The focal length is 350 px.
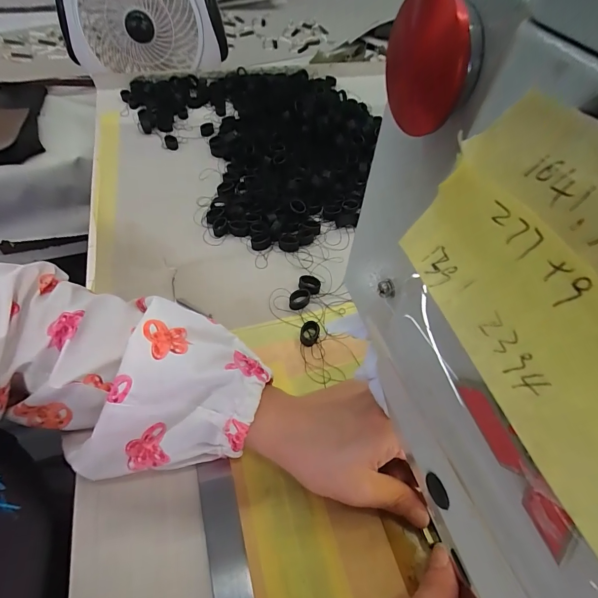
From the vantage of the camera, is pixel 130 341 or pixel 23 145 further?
pixel 23 145

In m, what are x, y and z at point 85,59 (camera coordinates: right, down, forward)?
(-0.332, -0.371, 0.541)

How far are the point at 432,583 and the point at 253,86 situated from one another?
651mm

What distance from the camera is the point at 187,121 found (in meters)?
0.49

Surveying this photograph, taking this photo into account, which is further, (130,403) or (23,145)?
(23,145)

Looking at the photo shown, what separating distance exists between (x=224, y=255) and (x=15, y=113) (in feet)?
1.88

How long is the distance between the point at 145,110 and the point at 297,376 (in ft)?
1.44

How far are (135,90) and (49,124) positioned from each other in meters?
0.21

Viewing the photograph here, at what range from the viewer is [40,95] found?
67.5 cm

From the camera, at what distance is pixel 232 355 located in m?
0.23

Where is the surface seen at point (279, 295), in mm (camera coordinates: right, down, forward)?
(-17, -3, 312)

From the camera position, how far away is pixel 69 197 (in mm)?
594

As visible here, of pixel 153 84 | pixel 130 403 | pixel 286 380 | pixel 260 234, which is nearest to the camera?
pixel 130 403

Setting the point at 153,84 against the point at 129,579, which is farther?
the point at 153,84

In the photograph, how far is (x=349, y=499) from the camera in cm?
20.3

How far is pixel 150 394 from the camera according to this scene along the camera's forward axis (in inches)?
7.72

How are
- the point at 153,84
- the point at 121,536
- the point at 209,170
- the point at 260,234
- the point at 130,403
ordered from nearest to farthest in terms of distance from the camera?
the point at 130,403
the point at 121,536
the point at 260,234
the point at 209,170
the point at 153,84

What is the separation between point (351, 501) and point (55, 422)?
19.4 centimetres

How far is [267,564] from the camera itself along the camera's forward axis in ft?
0.68

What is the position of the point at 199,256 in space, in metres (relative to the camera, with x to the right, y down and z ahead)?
(-0.098, -0.042, 0.342)

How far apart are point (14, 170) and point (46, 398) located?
0.52 metres

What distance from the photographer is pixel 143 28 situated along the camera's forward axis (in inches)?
20.87

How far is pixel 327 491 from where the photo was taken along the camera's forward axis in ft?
0.67
